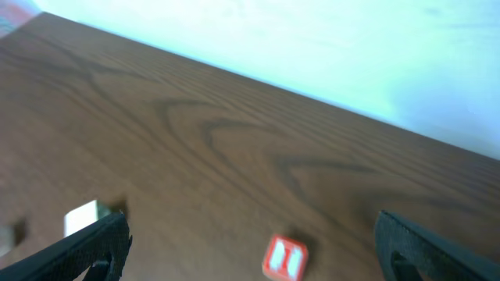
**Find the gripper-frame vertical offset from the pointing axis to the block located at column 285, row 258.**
down 10.3 centimetres

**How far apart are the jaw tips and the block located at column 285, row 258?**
13.1 centimetres

